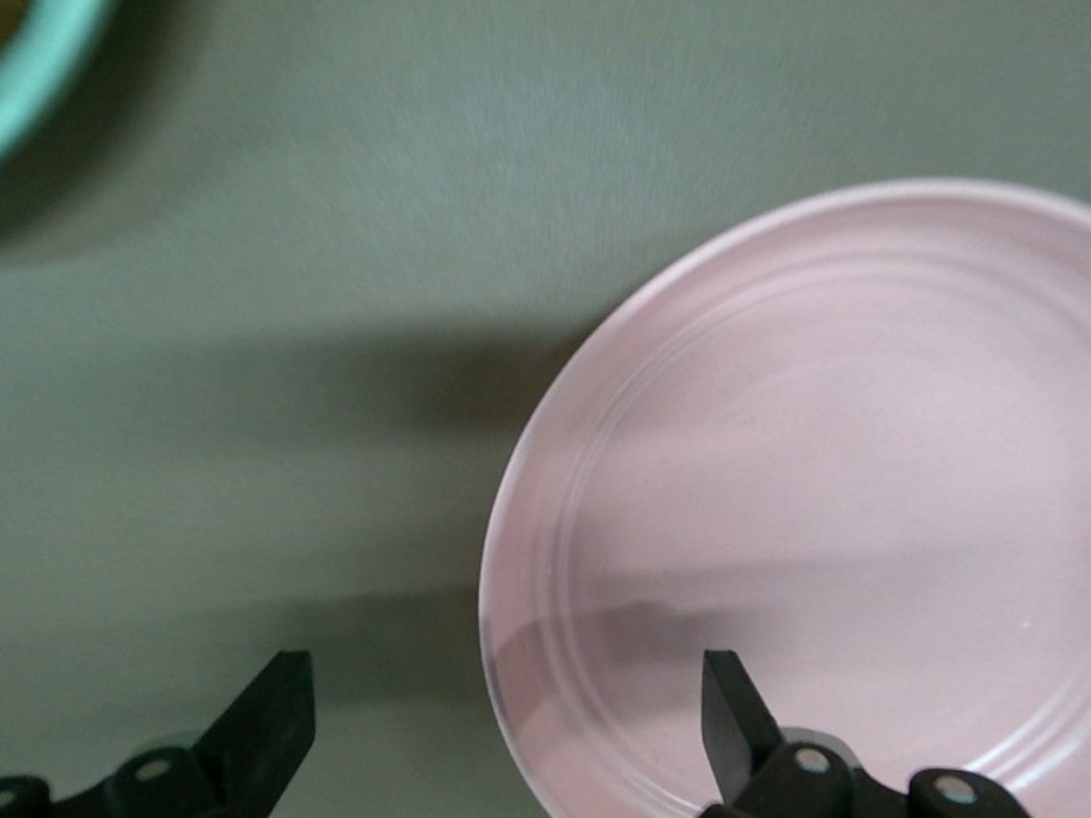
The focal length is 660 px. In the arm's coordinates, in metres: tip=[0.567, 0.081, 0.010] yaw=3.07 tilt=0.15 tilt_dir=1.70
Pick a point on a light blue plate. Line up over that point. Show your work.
Light blue plate: at (51, 46)
Going straight down, the gripper lands at: (509, 666)
Gap right in the image ~ -0.088 m
Gap up in the image ~ 0.142 m
Image right, in the arm's axes = (cos(yaw), sin(yaw)) = (cos(3.07), sin(3.07)) = (-0.997, 0.072)
Image up, in the arm's axes = (-sin(yaw), cos(yaw)) = (-0.072, -0.997)
Move = gap right * image right + gap up * image up = -0.088 * (-0.997, 0.072) + 0.142 * (-0.072, -0.997) = (0.078, -0.148) m
New position = tip + move = (0.567, 0.081) + (0.078, -0.148) = (0.645, -0.067) m
Length of the move = sqrt(0.078**2 + (-0.148)**2) = 0.167 m
Lined up already (within 0.02 m)? 0.167 >= 0.02, so no
